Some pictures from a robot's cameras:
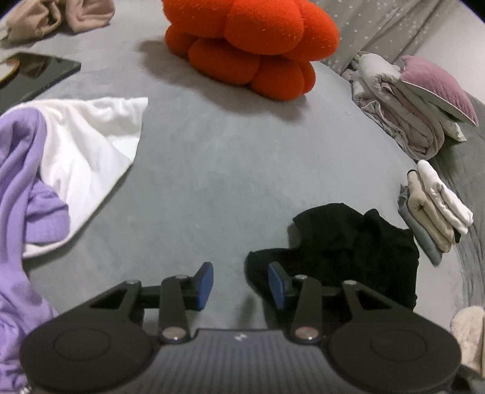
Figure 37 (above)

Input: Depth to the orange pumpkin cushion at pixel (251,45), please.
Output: 268 millimeters
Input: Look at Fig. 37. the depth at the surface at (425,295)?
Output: 320 millimeters
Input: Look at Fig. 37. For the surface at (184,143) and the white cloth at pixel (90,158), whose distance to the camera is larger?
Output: the surface at (184,143)
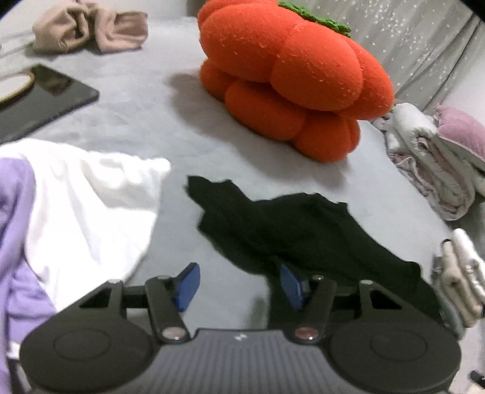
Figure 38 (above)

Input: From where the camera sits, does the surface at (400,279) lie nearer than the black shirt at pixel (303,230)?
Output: no
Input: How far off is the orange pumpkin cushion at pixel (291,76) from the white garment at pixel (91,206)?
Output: 238 millimeters
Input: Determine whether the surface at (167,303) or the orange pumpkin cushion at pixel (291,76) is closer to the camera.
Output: the surface at (167,303)
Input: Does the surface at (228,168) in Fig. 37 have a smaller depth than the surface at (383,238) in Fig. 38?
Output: yes
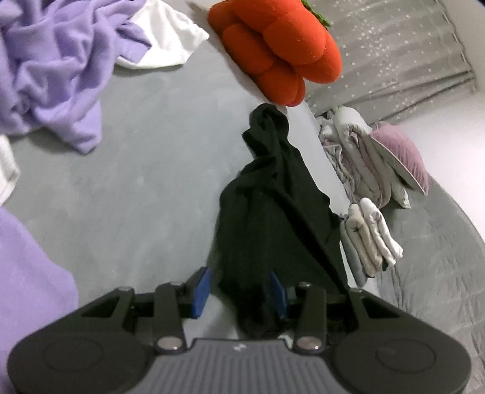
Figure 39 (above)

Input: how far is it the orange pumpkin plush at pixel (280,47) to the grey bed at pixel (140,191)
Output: 411 millimeters
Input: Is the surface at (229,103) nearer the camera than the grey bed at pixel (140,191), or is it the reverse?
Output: the grey bed at pixel (140,191)
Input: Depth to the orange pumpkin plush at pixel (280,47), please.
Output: 394 millimeters
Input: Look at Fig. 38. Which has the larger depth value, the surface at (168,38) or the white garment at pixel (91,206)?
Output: the surface at (168,38)
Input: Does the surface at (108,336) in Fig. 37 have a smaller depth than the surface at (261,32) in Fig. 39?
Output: yes
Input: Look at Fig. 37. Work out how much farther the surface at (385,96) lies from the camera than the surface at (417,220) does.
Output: 304 millimeters
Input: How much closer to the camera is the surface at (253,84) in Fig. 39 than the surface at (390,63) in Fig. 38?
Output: 900 millimeters
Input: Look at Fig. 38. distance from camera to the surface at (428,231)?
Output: 505 millimeters
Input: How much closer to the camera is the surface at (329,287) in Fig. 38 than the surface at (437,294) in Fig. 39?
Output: 564 millimeters
